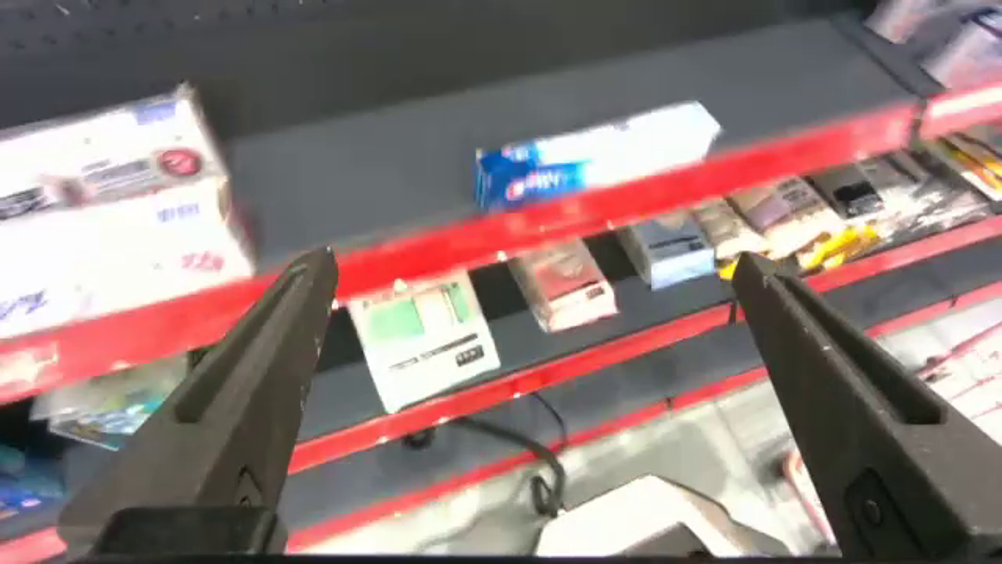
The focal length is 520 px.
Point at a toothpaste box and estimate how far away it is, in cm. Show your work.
Position in the image: (551, 166)
Endpoints: (476, 184), (718, 127)
Size in the image = sqrt((718 - 476)**2 + (184 - 127)**2) = 249 px
Actual size ~ 19.5 cm
Distance = focal length * actual size / size in the image = 520 * 19.5 / 249 = 40.7 cm
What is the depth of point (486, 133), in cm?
44.0
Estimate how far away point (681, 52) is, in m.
0.499
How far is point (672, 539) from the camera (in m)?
0.916
